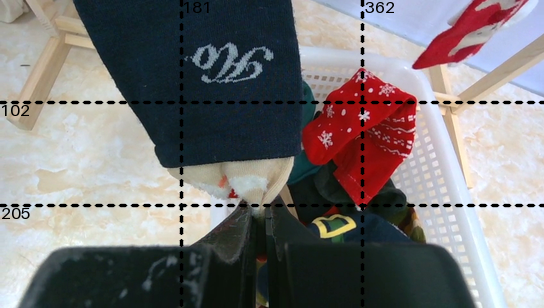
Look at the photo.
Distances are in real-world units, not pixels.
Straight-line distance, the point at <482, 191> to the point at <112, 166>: 21.0 inches.
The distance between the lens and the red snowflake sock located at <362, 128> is 10.4 inches.
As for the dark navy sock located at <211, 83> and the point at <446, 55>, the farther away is the point at <446, 55>.
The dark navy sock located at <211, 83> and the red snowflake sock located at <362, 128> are 7.5 inches apart.
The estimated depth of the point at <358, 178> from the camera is 11.7 inches.
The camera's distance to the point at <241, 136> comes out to 4.4 inches.
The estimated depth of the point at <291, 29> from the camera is 4.2 inches.
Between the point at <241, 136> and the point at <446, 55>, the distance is 8.0 inches.
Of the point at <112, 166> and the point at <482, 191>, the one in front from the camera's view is the point at <112, 166>.
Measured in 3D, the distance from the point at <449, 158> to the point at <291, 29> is 11.0 inches.
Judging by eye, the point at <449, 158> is 12.0 inches from the camera.
